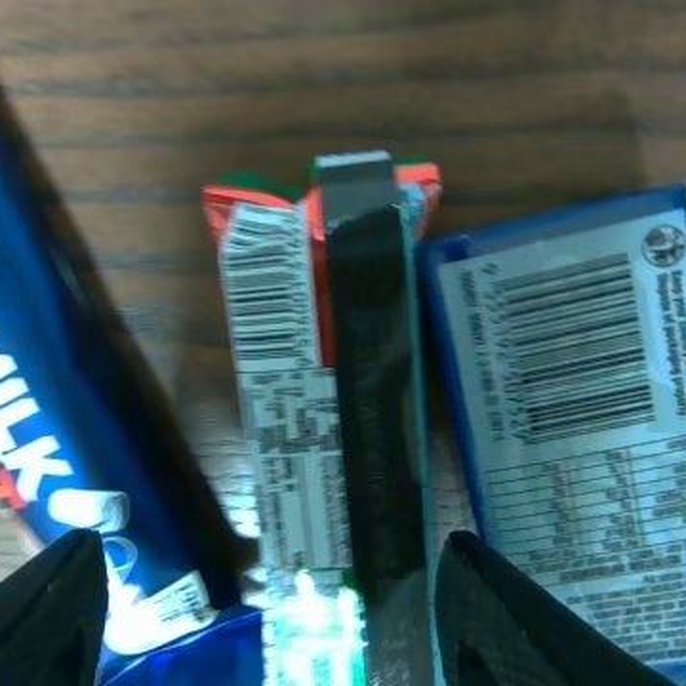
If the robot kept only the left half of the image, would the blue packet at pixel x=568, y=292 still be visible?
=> no
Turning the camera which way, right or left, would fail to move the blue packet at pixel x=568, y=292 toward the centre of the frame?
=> left
